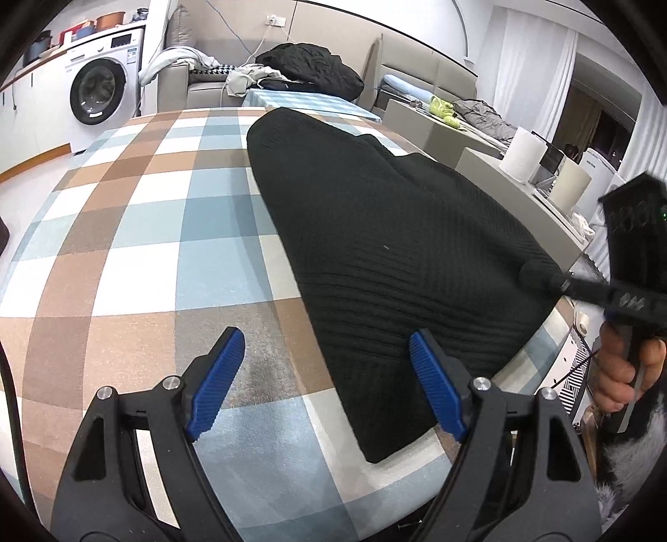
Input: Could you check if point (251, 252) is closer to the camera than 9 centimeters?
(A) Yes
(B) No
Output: (B)
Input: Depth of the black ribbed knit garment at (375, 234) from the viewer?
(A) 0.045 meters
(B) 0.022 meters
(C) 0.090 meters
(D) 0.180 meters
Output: (D)
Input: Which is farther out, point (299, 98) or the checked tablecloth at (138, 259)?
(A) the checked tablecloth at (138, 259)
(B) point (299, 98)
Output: (B)
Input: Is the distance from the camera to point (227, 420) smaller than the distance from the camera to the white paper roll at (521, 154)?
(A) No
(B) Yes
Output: (B)
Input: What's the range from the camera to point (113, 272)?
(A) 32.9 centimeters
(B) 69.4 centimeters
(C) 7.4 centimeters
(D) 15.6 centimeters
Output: (D)
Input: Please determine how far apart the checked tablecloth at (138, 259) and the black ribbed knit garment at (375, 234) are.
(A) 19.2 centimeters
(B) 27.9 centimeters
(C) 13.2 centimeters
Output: (A)
